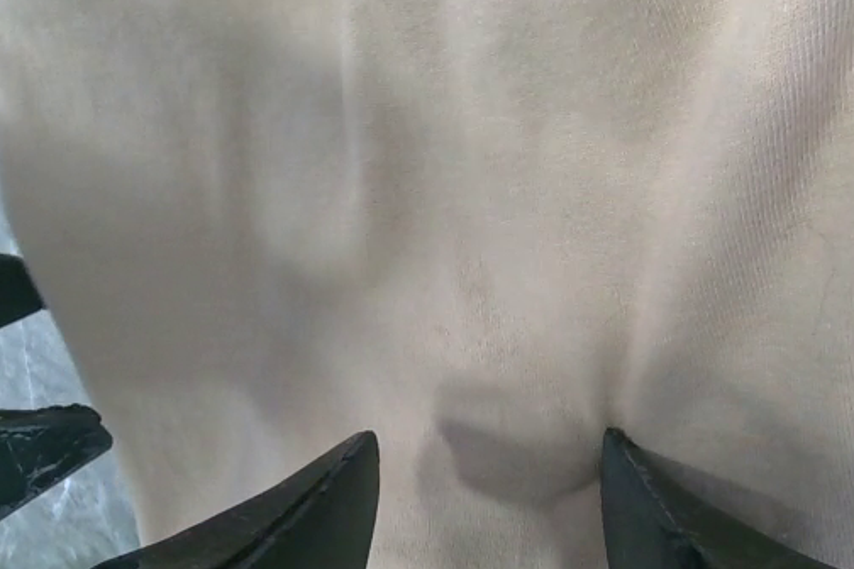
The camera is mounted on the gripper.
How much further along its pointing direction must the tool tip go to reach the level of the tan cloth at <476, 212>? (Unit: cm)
~3.5 cm
